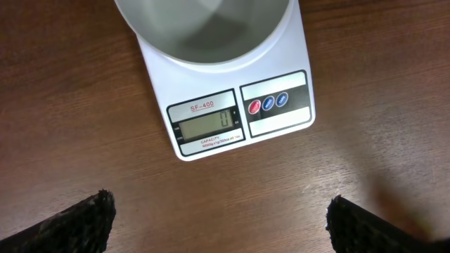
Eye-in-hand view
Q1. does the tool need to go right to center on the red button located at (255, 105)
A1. Yes.

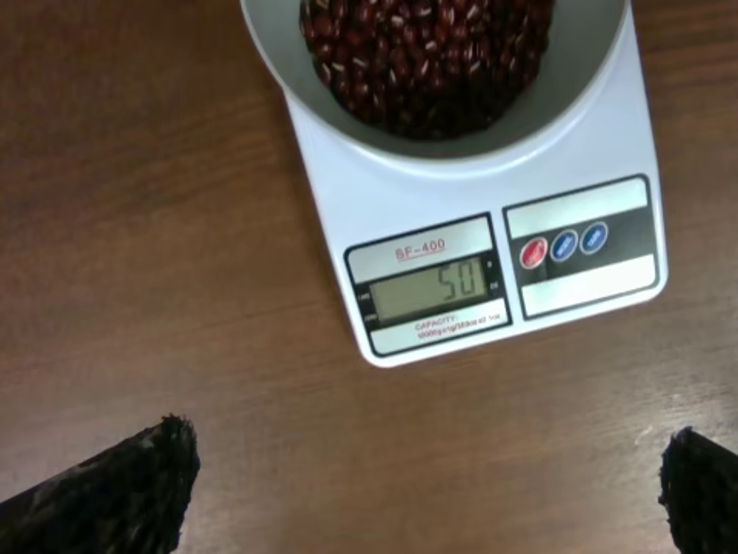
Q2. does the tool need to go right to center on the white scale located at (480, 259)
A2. Yes.

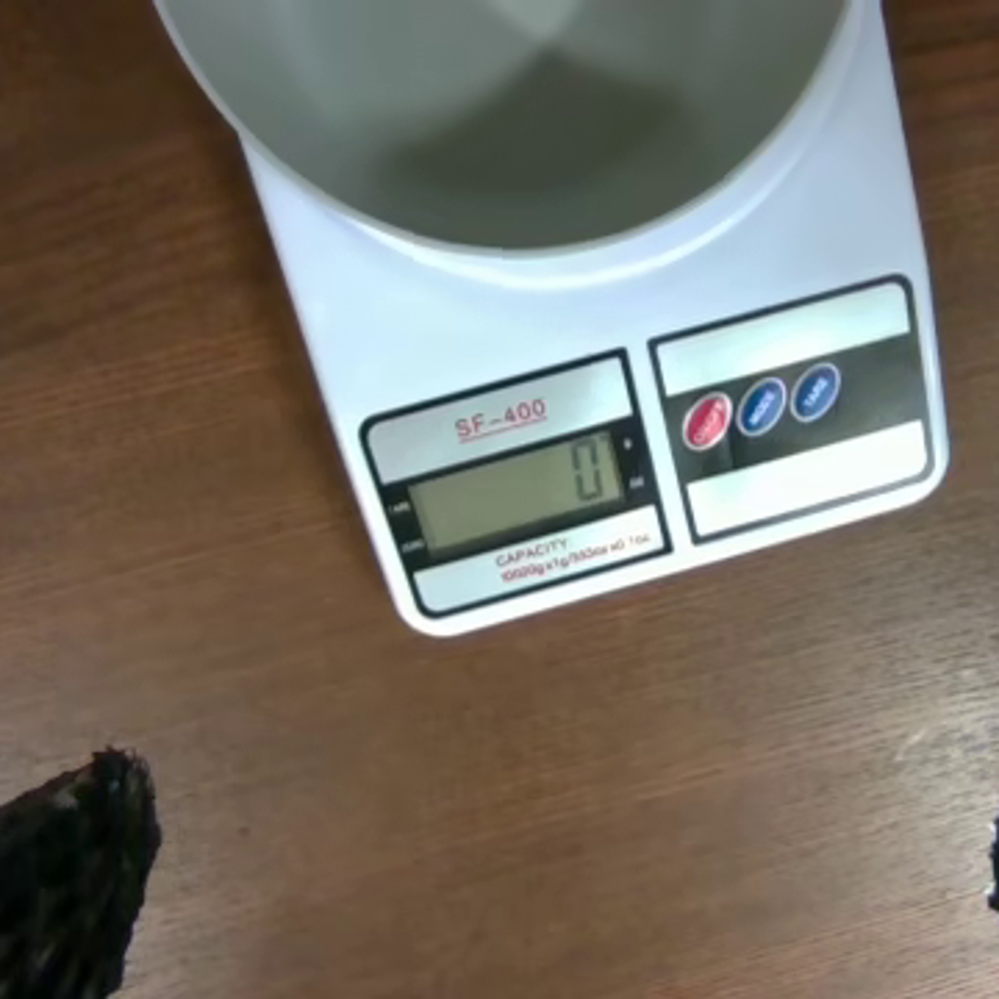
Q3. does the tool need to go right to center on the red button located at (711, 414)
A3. Yes.

